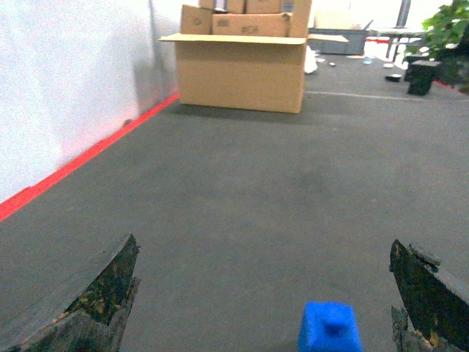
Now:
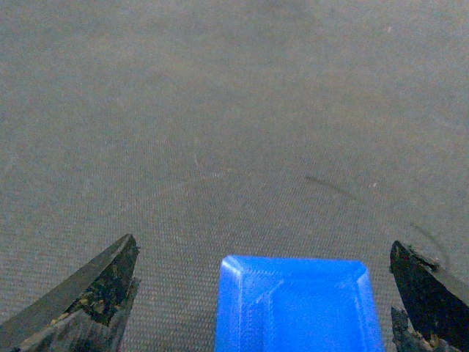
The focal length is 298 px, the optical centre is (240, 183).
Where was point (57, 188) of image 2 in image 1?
[218, 277]
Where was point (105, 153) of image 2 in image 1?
[236, 261]
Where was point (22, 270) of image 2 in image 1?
[212, 312]
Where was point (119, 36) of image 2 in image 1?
[227, 195]
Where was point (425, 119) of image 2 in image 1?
hidden
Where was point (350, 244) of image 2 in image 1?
[359, 311]
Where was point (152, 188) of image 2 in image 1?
[262, 280]
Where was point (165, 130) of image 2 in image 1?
[263, 251]
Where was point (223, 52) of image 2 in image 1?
[285, 207]
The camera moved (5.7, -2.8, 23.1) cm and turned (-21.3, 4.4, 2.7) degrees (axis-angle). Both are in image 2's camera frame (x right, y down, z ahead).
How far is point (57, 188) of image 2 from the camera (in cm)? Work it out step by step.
In image 1: (218, 277)
Lens distortion: small
Without the rotation = (218, 277) rotated by (21.3, -4.4, -2.7) degrees = (198, 165)
Parallax in x = 198 - 57 = 141 px
Pixels from centre = 198 - 240 = -42 px
Depth = (focal length · move right - pixels from centre · move ahead) / parallax = (298 · 5.7 - (-42) · 23.1) / 141 = (1698.6 - (-970.2)) / 141 = 2668.8 / 141 = 18.9 cm
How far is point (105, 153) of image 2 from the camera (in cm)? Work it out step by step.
In image 1: (236, 261)
Lens distortion: small
Without the rotation = (236, 261) rotated by (21.3, -4.4, -2.7) degrees = (214, 149)
Parallax in x = 214 - 105 = 109 px
Pixels from centre = 214 - 240 = -26 px
Depth = (focal length · move right - pixels from centre · move ahead) / parallax = (298 · 5.7 - (-26) · 23.1) / 109 = (1698.6 - (-600.6)) / 109 = 2299.2 / 109 = 21.1 cm
